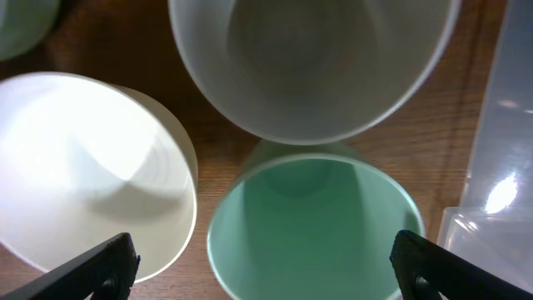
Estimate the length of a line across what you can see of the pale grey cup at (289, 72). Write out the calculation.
True size ≈ 6.8 cm
Endpoints: (188, 72), (430, 72)
Size in pixels = 430 - 188 = 242 px
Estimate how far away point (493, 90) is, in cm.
15.5
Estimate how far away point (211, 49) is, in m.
0.103
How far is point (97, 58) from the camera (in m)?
0.159
